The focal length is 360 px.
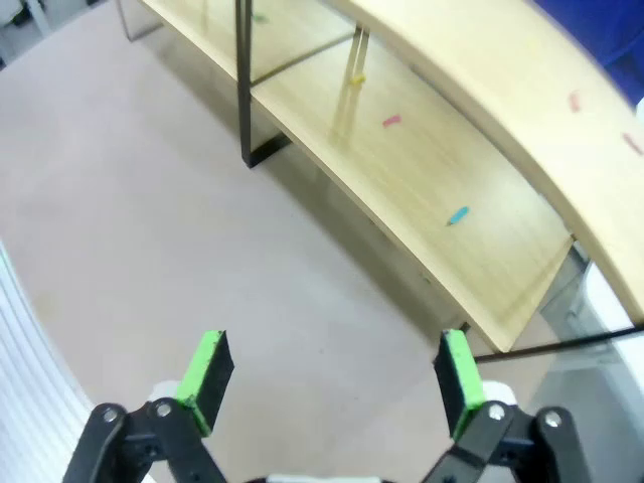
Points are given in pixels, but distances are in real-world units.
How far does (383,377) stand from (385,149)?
11.63 inches

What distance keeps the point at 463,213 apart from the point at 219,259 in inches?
12.43

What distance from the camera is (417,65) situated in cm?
20.0

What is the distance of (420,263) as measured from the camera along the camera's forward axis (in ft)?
1.149

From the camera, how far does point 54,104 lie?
0.513 meters

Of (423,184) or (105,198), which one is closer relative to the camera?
(423,184)

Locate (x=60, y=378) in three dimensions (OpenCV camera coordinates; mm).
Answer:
(-470, 234, 506)

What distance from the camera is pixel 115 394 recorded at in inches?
15.76

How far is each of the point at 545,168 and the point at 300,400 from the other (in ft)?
1.279

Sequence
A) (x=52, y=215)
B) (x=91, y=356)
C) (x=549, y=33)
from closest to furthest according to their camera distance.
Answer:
(x=549, y=33) → (x=91, y=356) → (x=52, y=215)

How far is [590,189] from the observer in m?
0.184

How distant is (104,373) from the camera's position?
406 mm

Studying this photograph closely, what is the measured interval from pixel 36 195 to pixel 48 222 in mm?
63

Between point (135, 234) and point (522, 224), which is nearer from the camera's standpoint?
point (522, 224)

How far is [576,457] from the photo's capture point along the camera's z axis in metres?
0.060

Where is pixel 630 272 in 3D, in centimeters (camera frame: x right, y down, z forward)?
(19.8, 1.5, 17.3)

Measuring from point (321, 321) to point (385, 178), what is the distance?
0.695ft

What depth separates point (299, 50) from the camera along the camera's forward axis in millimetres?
415

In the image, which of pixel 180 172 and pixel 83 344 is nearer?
pixel 83 344

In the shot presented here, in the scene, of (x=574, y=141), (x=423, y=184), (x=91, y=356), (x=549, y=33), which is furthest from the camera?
(x=91, y=356)

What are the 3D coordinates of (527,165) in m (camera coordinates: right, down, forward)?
(0.120, -0.049, 0.186)

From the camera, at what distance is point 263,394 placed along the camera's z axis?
436 millimetres

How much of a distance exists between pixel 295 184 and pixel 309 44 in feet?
0.670
